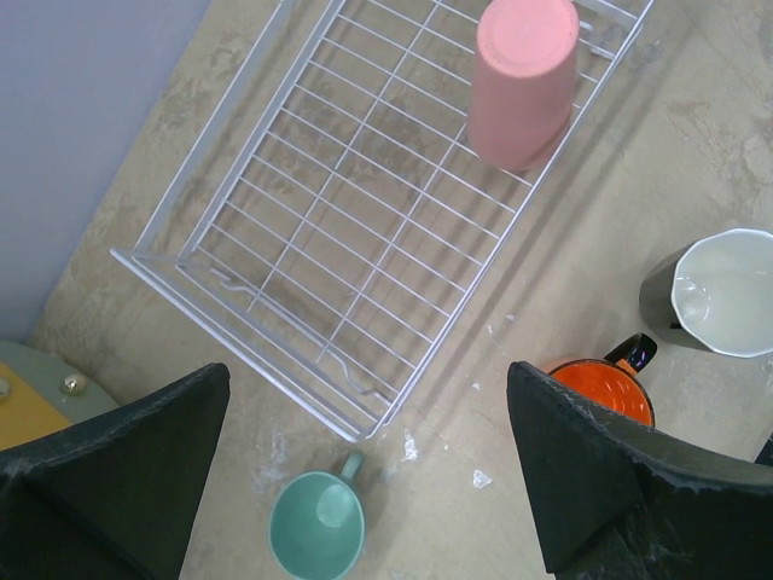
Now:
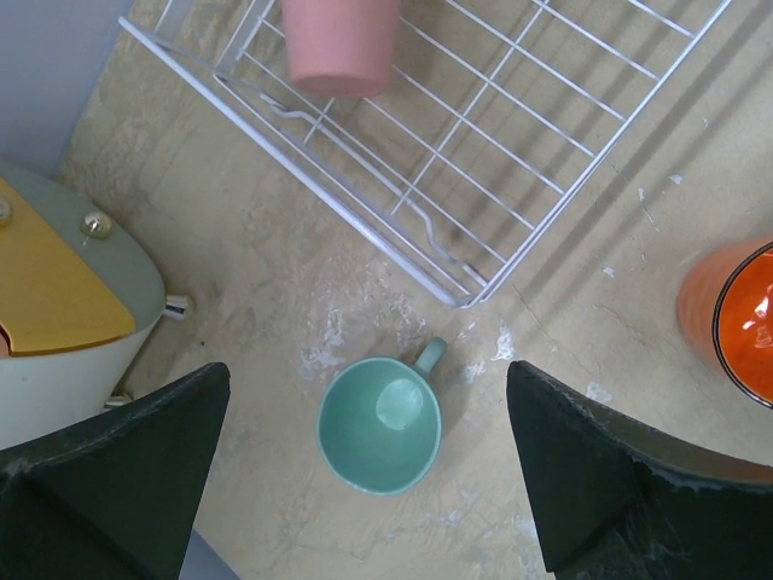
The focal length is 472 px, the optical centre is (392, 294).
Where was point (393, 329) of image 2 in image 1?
[325, 444]
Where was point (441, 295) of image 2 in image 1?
[345, 431]
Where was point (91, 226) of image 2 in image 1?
[69, 386]
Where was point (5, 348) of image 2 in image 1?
hidden
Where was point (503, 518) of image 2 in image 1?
out of view
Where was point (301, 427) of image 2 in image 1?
[256, 536]
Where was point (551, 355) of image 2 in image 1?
[444, 453]
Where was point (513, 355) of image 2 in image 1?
[417, 456]
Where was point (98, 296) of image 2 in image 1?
hidden
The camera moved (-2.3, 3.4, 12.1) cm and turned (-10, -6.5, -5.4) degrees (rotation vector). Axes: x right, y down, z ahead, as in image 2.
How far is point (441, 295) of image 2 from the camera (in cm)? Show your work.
Same point in image 1: (345, 431)
Lens distortion: small
With the camera's turn undone = (345, 431) rotated by (10, 6.5, 5.4) degrees = (391, 342)
Shift in x = 391 - 441 = -50 px
Pixels from centre = 391 - 392 = -1 px
Depth = (focal length · move right - pixels from centre · move ahead) / shift = (472 · (-2.3) - (-1) · 12.1) / (-50) = (-1085.6 - (-12.1)) / (-50) = -1073.5 / (-50) = 21.5 cm
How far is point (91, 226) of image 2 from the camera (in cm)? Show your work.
Same point in image 1: (69, 386)
Lens distortion: small
With the camera's turn undone = (69, 386) rotated by (10, 6.5, 5.4) degrees = (143, 273)
Shift in x = 143 - 91 = 52 px
Pixels from centre = 143 - 392 = -249 px
Depth = (focal length · move right - pixels from centre · move ahead) / shift = (472 · (-2.3) - (-249) · 12.1) / 52 = (-1085.6 - (-3012.9)) / 52 = 1927.3 / 52 = 37.1 cm
